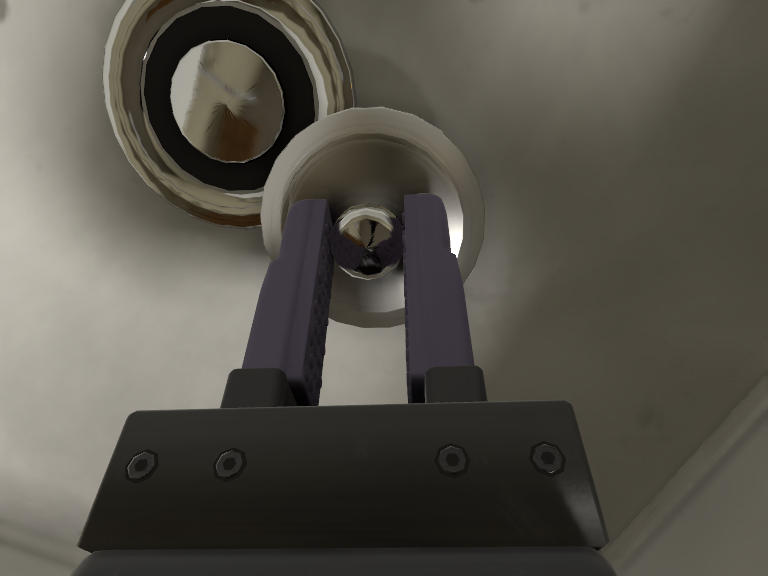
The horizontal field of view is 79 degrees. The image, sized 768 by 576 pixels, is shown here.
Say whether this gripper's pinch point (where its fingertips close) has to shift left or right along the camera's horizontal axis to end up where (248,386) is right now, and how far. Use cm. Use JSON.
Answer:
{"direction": "left", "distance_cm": 2.0}

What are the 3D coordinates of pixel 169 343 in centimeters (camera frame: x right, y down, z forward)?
(-9.4, 2.4, 20.4)

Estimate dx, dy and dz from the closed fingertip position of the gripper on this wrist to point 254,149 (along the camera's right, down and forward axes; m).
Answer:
(-0.043, -0.032, 0.041)

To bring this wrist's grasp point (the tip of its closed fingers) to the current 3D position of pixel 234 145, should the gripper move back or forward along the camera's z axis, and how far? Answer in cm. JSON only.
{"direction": "forward", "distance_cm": 4.0}

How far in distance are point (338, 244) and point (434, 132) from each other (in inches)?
1.66

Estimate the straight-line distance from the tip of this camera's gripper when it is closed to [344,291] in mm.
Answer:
27

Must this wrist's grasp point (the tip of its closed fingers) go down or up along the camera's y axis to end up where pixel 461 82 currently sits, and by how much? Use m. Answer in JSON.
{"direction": "up", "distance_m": 0.052}

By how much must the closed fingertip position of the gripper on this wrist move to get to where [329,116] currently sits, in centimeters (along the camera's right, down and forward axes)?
(-1.1, -2.9, 0.0)

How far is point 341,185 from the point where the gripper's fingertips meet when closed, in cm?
1.3

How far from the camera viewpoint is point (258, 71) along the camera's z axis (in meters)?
0.160

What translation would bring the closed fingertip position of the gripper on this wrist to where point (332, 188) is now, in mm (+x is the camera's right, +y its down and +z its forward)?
(-10, -10, 4)

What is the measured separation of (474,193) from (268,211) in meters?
0.061

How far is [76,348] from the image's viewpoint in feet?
0.678

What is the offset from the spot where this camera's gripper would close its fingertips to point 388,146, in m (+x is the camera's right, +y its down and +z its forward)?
(0.006, -0.020, 0.000)

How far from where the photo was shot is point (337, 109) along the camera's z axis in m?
0.165

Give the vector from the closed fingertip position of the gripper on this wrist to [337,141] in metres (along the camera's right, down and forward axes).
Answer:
(-0.009, -0.022, 0.000)

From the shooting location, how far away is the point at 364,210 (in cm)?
11.8

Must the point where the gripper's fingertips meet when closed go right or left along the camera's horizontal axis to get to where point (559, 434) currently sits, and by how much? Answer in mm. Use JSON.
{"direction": "right", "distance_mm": 29}

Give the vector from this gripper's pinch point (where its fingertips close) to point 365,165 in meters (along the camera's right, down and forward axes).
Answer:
(-0.001, -0.015, 0.002)

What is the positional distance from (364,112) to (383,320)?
6.3cm
